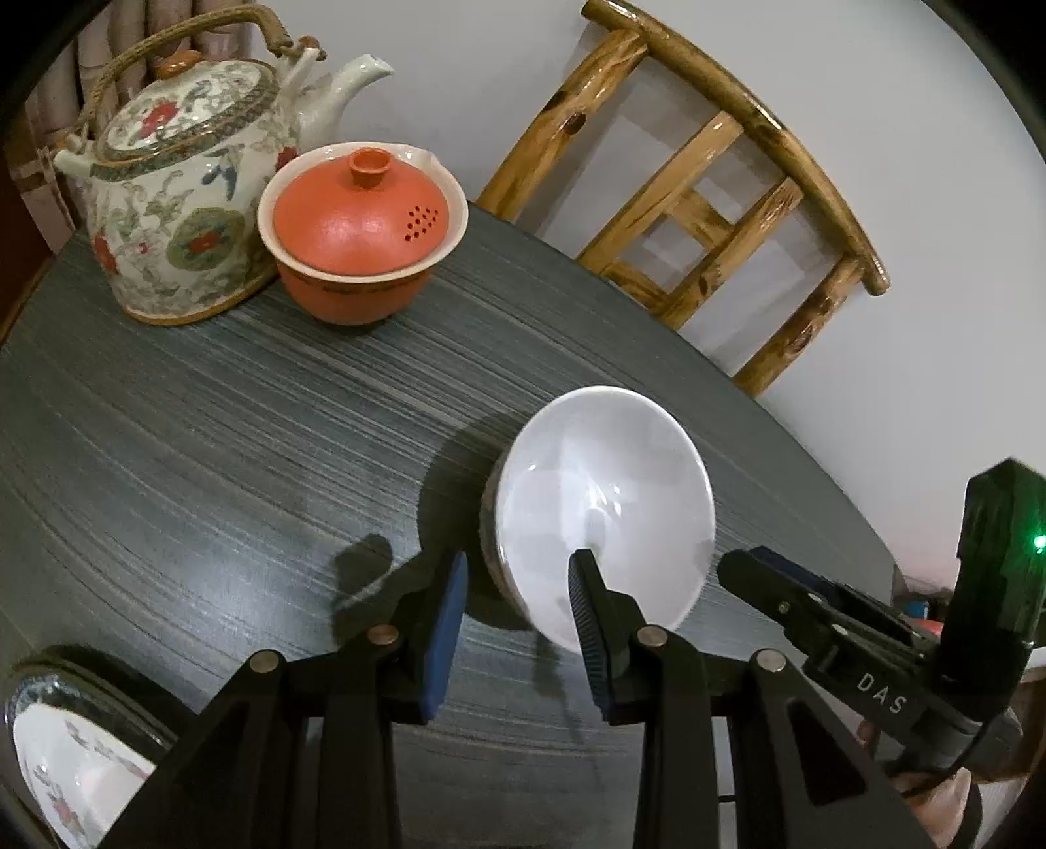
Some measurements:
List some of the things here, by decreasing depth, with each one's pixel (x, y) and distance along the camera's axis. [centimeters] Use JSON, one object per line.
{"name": "white bowl", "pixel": [608, 471], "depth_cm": 20.7}
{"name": "orange lidded teapot", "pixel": [353, 232], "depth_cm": 12.5}

